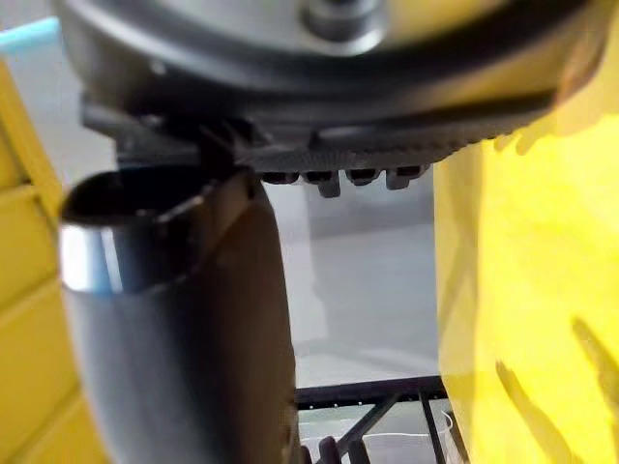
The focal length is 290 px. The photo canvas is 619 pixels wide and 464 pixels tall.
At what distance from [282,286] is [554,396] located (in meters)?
0.130

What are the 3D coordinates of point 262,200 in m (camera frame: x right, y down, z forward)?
(-0.013, -0.009, 0.071)

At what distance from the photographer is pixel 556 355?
0.398 feet

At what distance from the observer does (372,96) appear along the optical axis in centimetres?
6.2

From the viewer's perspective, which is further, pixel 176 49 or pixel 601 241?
pixel 601 241

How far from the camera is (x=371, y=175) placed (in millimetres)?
124

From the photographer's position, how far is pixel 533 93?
67 millimetres

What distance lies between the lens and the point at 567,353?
0.374ft

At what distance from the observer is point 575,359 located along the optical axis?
0.354 ft

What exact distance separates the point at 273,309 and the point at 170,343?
26 millimetres

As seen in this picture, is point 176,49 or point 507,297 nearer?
point 176,49

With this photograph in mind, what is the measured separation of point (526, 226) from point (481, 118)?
6.4 cm

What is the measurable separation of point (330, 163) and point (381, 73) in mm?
34

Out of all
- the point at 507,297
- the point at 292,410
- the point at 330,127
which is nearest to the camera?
the point at 330,127

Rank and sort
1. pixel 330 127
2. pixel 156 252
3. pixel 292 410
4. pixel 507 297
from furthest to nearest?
pixel 507 297, pixel 292 410, pixel 330 127, pixel 156 252

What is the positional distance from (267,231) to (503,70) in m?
0.063

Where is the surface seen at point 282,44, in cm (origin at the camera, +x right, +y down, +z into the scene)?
(-0.6, -3.6, 5.5)

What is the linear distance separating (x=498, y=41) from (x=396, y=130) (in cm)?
2.5

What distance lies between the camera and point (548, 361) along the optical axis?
0.128 m

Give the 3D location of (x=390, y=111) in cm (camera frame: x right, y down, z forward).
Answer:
(1.6, -2.8, 6.6)

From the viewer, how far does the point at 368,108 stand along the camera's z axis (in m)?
0.064

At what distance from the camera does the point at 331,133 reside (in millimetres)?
69

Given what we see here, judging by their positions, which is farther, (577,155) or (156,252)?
(577,155)
